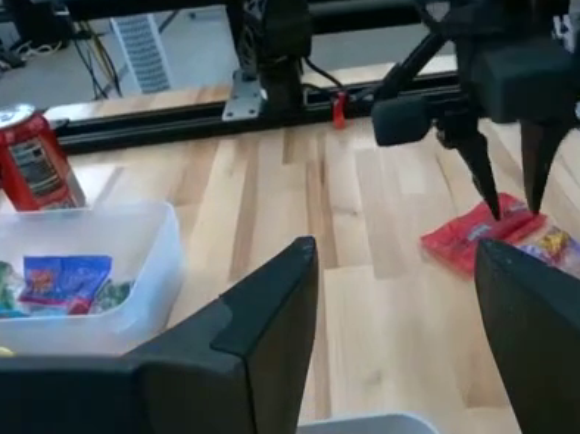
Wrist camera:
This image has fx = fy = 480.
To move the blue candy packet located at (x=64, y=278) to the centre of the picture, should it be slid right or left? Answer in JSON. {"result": "right"}
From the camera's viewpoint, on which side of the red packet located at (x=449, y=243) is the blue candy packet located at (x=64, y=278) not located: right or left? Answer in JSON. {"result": "right"}
